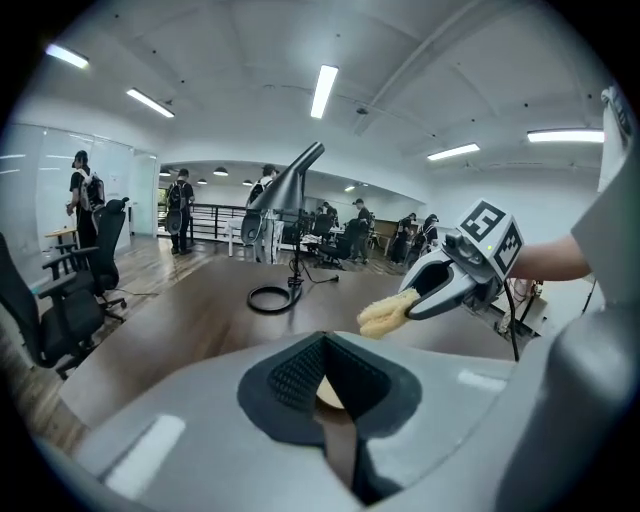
Q: what depth is the point at [345, 202] at
(1) 4.46 meters
(2) 9.14 meters
A: 1
Q: Estimate the depth separation of the point at [315, 207] relative to the point at [331, 271].
(1) 6.55 meters
(2) 3.62 meters
A: 2
Q: So how far away from us is the point at [442, 161] in this picture?
(1) 2.92 meters
(2) 2.02 meters
(3) 1.39 meters
A: 1
Q: Is the separation between the point at [208, 223] and the camera under 2 meters?
(1) No
(2) Yes
A: 1
Q: distance the point at [422, 197] and the point at [345, 202]
(1) 0.69 meters
(2) 1.28 meters
(3) 2.36 meters
(4) 4.38 meters
A: 3
